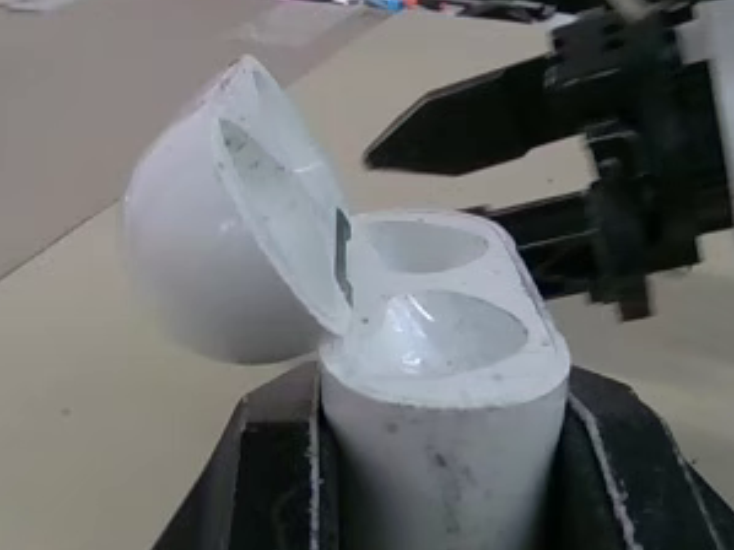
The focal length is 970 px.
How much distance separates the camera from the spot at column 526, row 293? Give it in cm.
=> 8.7 cm.
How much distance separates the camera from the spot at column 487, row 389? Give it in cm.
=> 7.3 cm.
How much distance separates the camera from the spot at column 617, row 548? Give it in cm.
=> 6.5 cm.
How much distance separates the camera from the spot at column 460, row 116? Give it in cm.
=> 27.5 cm.
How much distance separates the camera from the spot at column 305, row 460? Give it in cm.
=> 7.3 cm.
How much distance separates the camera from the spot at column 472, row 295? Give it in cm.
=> 8.5 cm.
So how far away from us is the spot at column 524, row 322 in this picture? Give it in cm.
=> 8.2 cm.
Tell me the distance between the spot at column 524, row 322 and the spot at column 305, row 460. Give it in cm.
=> 2.2 cm.
